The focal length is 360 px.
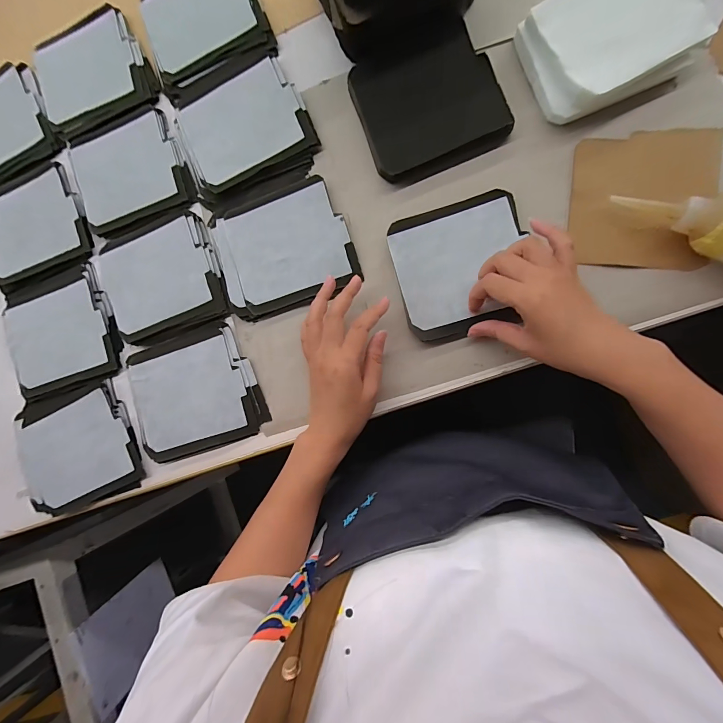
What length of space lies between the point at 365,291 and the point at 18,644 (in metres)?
1.62

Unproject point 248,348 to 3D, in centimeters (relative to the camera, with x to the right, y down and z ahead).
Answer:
(-12.9, -1.5, 41.0)

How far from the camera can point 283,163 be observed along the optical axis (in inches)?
16.10

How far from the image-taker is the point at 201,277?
413 millimetres

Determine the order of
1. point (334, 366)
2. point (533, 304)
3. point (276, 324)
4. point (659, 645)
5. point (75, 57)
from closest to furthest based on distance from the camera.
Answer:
1. point (659, 645)
2. point (533, 304)
3. point (334, 366)
4. point (276, 324)
5. point (75, 57)

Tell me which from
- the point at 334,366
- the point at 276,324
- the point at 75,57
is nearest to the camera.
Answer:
the point at 334,366

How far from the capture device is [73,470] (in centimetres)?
42.5

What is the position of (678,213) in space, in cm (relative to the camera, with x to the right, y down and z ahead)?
(28.4, -13.2, 32.0)

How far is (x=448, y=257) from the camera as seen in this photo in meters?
0.37

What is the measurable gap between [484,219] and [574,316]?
0.14m

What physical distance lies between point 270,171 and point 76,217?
257 millimetres

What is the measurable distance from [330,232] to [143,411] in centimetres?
30.4

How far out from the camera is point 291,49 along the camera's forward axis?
1.341 feet

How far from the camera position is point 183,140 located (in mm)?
429

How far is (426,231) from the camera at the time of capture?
37.0cm

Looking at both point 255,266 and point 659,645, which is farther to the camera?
point 255,266

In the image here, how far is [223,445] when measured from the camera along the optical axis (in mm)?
413

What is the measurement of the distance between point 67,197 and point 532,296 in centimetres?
55.3

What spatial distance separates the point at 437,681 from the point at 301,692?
0.07m

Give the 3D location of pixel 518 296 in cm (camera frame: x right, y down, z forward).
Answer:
(12.9, -5.4, 29.6)

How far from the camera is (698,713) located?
0.15 m

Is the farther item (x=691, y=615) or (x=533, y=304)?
(x=533, y=304)
